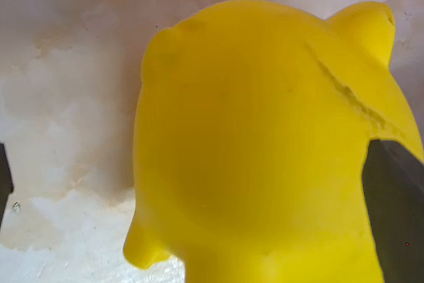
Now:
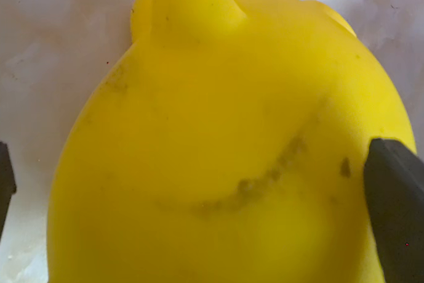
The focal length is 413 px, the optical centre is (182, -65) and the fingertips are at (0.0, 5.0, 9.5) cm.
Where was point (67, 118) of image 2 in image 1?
[123, 65]
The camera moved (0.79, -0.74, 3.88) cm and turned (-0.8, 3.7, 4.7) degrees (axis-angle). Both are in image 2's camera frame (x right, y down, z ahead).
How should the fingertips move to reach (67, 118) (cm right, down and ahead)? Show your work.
In image 1: (123, 65)
Lens distortion: small
With the camera's turn undone = (123, 65) rotated by (0.8, -3.7, -4.7) degrees = (107, 66)
Disparity in y = 66 - 118 = -52 px
Pixels from centre = 66 - (-65) = 131 px
Depth = (focal length * move down - pixels from centre * move ahead) / disparity = (413 * (-0.74) - 131 * 3.88) / (-52) = (-305.62 - 508.28) / (-52) = -813.9 / (-52) = 15.7 cm
Right of the camera ≈ -4.4 cm
Down from the camera ≈ 6.5 cm
From the fingertips = (right, down, depth) - fingertips = (-4.4, 6.5, 15.7) - (0.0, 5.0, 9.5) = (-4.4, 1.5, 6.2) cm
Between the fingers? no
